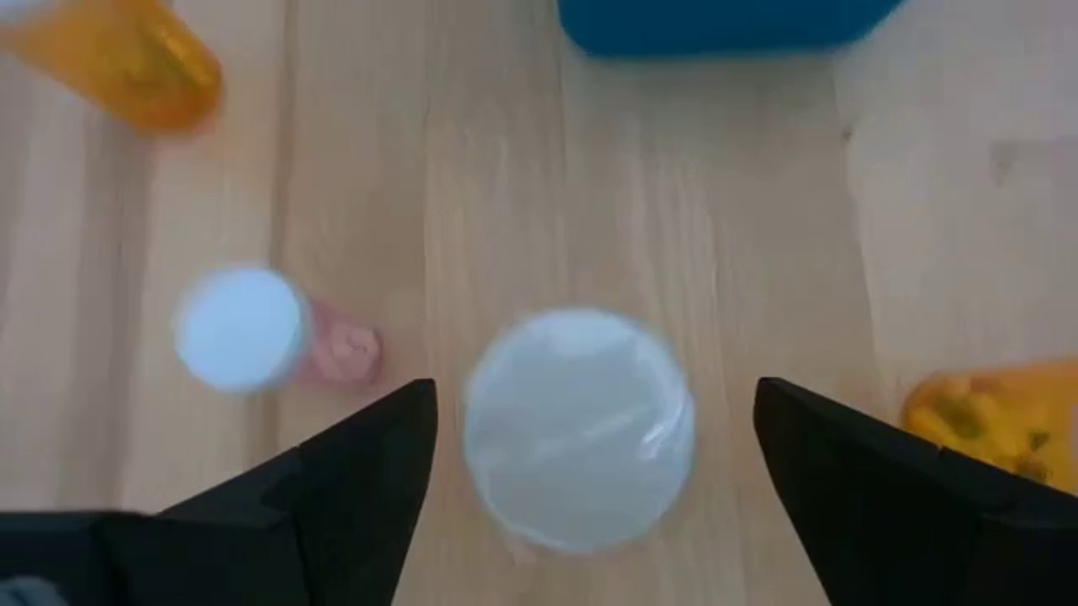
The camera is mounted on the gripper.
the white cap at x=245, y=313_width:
1.1 inches
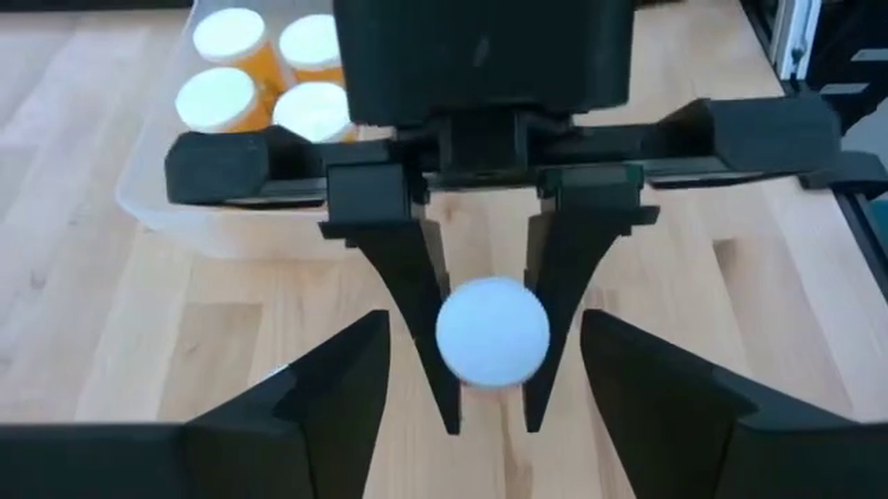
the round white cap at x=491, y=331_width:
0.9 inches
